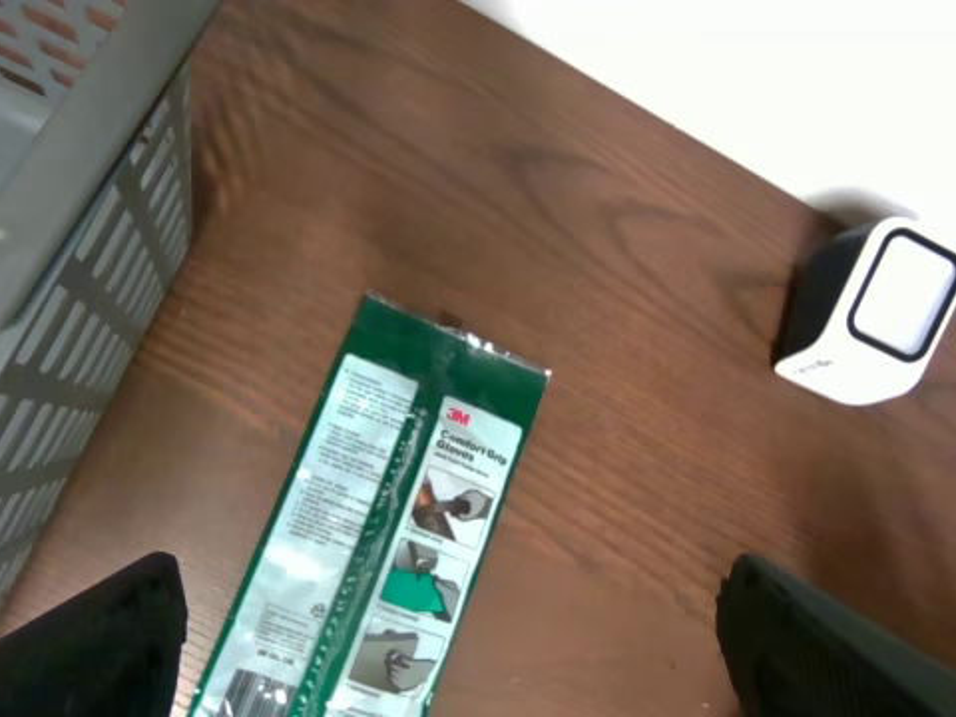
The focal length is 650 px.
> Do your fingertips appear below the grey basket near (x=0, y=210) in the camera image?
Yes.
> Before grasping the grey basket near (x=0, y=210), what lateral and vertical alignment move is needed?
Pointing the fingers straight at the grey basket near (x=0, y=210) calls for a shift of 9 centimeters to the left and 4 centimeters up.
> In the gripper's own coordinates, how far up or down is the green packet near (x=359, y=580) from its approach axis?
The TCP, moving up or down in the gripper's frame to center on the green packet near (x=359, y=580), needs to go 22 centimeters down.
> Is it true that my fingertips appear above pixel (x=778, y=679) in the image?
Yes.
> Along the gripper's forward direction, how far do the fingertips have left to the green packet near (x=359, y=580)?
The along-axis distance from the fingertips to the green packet near (x=359, y=580) works out to 23 centimeters.
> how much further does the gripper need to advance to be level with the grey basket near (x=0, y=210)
Ignoring sideways offset, the grey basket near (x=0, y=210) is ahead of the fingertips along the gripper's axis by 7 centimeters.
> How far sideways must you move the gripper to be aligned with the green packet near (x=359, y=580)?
The horizontal offset in the image from the tool tip to the green packet near (x=359, y=580) is 5 centimeters to the left.
